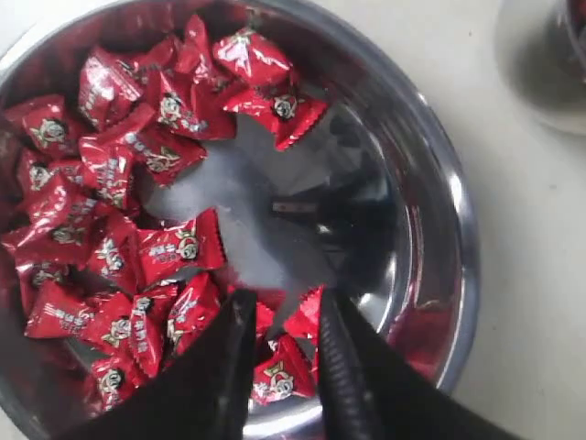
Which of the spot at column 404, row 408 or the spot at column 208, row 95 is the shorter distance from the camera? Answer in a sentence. It's the spot at column 404, row 408.
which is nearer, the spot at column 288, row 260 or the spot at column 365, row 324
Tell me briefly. Looks like the spot at column 365, row 324.
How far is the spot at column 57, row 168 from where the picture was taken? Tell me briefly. Estimated at 215 millimetres.
